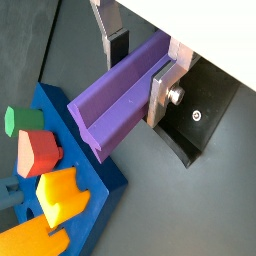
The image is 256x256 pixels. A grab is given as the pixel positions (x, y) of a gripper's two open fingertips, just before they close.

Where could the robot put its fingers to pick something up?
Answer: [[59, 158], [74, 229]]

